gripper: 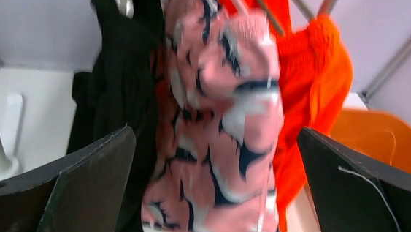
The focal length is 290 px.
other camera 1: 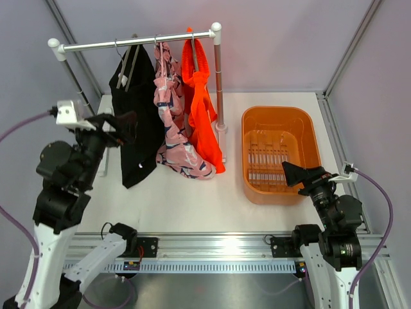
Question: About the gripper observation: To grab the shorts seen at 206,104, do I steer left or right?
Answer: left

